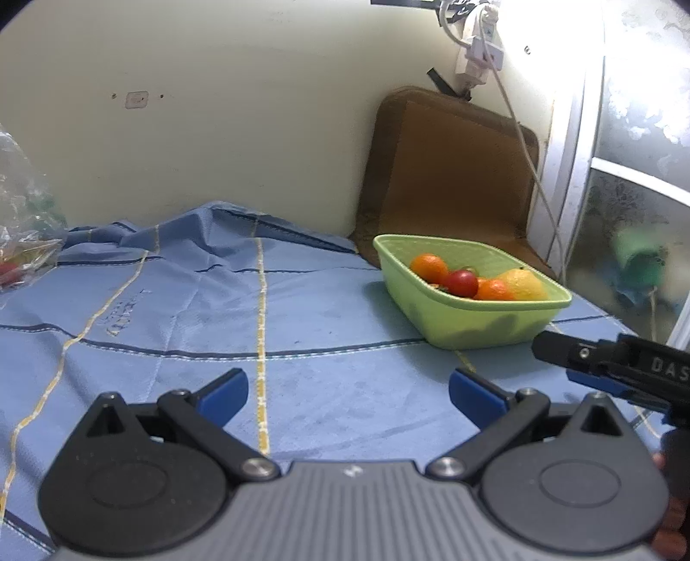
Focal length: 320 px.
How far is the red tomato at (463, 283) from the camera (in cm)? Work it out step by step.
Real size ≈ 3.0 cm
Endpoints: (445, 278), (478, 288)
Size in the image = √((478 − 445)² + (288 − 278)²) = 34 px
Depth = focal length × real size ÷ size in the image = 320 × 3.0 ÷ 34 = 28.2 cm
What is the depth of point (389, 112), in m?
0.407
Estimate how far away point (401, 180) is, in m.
0.466
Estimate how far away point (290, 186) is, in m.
0.442
